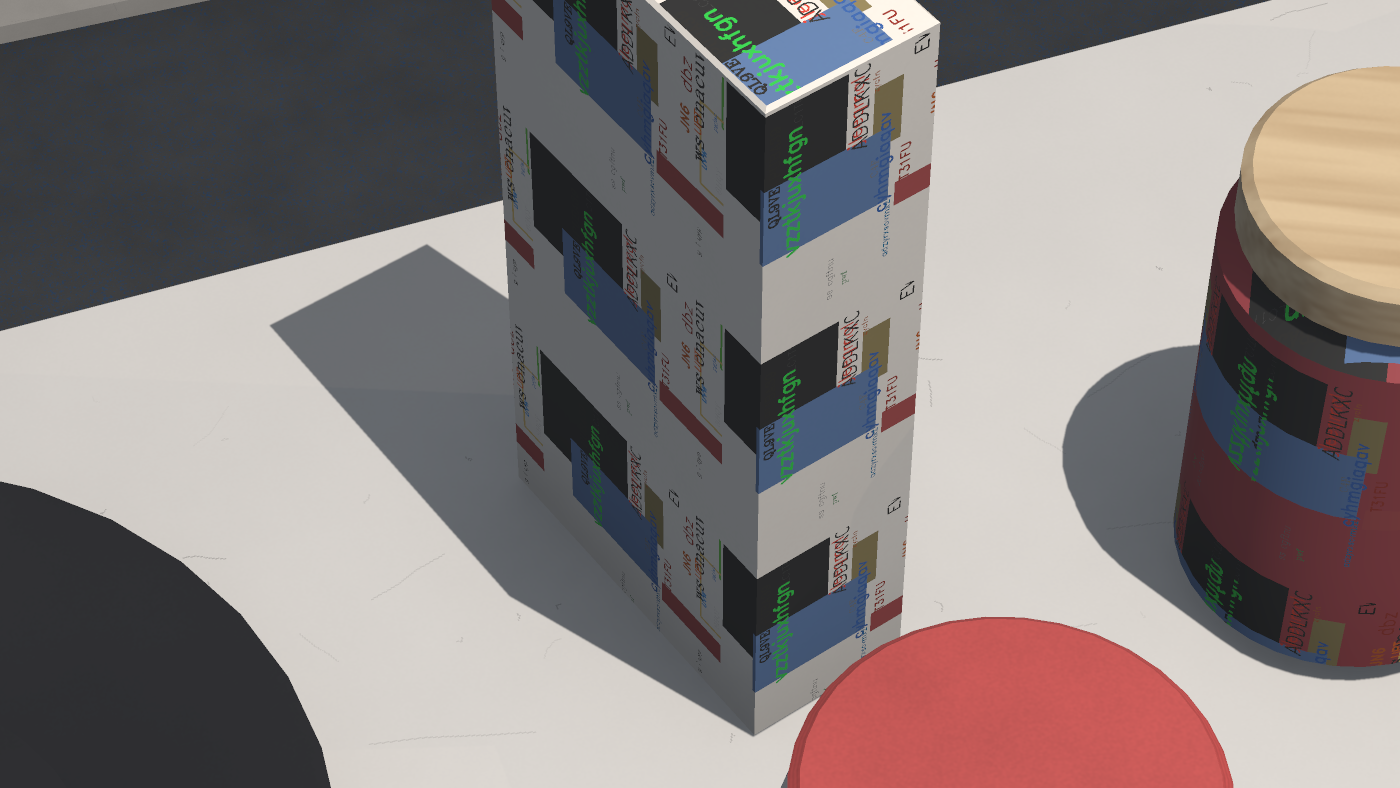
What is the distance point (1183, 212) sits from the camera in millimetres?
845

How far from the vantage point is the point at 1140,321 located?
823 millimetres

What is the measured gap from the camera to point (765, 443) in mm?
683

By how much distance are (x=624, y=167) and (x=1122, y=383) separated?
0.576 ft

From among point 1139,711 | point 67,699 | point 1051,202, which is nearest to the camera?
point 1139,711

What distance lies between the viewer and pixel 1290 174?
2.285ft

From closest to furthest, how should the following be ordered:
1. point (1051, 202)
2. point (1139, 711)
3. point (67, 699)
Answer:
point (1139, 711) < point (67, 699) < point (1051, 202)

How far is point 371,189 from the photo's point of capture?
2.103 meters

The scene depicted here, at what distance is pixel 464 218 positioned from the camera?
84.4 centimetres

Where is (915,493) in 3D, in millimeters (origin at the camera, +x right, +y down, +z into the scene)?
(45, 21, 791)

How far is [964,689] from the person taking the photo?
631 millimetres

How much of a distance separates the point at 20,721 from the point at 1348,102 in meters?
0.285

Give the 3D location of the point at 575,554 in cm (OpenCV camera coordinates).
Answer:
(-2.6, 3.3, 78.1)

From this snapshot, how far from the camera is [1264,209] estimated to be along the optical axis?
2.267ft

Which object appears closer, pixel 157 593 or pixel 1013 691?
pixel 1013 691

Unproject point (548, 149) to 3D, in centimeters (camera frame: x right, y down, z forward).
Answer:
(-2.8, -4.5, 70.0)

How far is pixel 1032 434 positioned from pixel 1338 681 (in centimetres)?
8.7

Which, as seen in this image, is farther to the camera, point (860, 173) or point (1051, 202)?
point (1051, 202)

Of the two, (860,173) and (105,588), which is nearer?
(860,173)

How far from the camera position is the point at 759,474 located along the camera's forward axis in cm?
68.9

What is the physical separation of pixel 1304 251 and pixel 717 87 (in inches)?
4.82

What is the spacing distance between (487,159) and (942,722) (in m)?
1.513

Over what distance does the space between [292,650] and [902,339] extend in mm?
154
